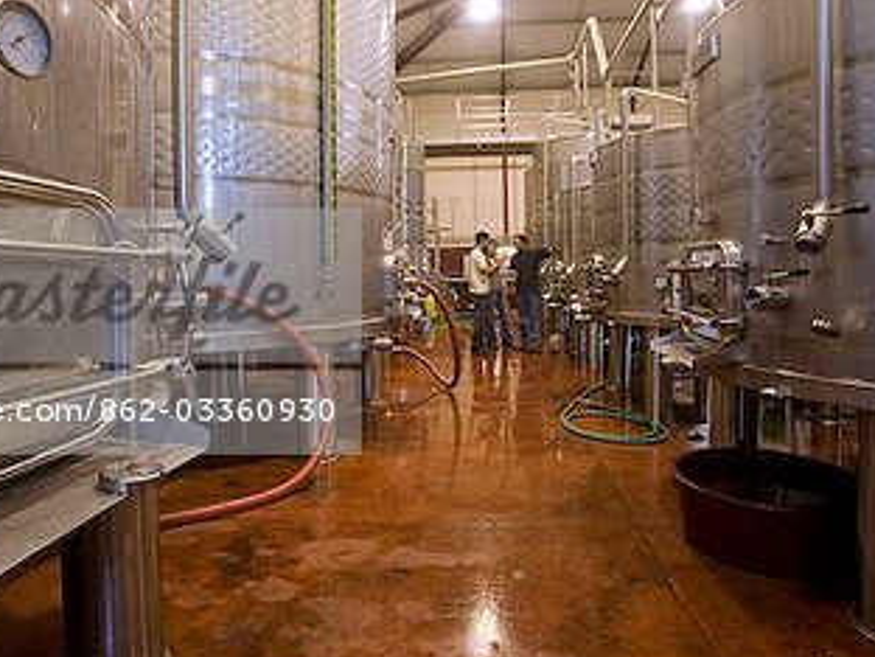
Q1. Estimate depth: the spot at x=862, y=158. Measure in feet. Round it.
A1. Approximately 7 ft.

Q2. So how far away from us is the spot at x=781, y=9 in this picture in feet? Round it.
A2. Approximately 8 ft.

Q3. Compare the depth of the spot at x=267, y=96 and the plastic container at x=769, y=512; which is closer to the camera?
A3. The plastic container at x=769, y=512.

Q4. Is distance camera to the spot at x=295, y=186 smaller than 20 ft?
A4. Yes.

